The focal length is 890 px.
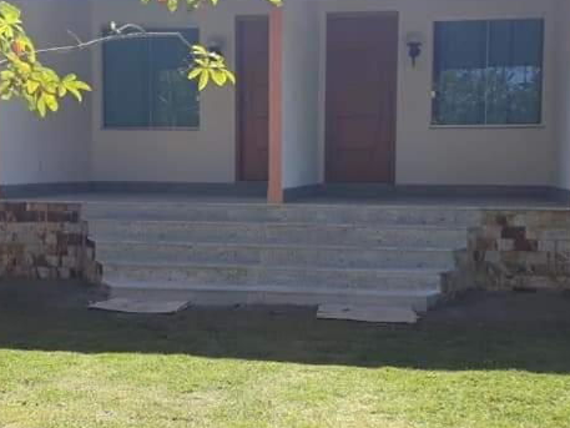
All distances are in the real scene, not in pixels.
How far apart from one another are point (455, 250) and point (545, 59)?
12.6 feet

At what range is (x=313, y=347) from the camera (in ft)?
21.7

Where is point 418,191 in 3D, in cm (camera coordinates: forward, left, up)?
(1158, -174, 29)

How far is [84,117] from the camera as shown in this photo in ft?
40.1

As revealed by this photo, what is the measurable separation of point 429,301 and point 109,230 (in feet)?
11.6

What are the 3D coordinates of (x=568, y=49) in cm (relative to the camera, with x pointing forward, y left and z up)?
(1004, -321, 187)

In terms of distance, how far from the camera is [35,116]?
10.8 metres

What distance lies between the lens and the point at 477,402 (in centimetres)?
519

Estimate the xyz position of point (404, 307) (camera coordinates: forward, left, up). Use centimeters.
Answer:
(792, -107, -83)

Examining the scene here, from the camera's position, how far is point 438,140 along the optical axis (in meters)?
11.6

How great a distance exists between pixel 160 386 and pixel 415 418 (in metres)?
1.65

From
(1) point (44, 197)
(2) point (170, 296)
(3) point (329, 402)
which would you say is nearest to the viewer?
(3) point (329, 402)

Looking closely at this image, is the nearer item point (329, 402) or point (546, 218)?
point (329, 402)

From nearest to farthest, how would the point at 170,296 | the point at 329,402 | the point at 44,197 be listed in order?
the point at 329,402
the point at 170,296
the point at 44,197

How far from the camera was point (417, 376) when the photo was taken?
5796 millimetres

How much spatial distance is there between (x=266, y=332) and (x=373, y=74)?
18.1 feet

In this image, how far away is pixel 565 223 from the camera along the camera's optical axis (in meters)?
8.68

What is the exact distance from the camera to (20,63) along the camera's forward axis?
4098mm

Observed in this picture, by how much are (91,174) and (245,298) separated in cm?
486

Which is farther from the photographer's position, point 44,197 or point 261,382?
point 44,197

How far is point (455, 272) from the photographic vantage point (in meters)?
8.50

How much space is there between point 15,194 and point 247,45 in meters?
3.63

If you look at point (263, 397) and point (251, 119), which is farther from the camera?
point (251, 119)
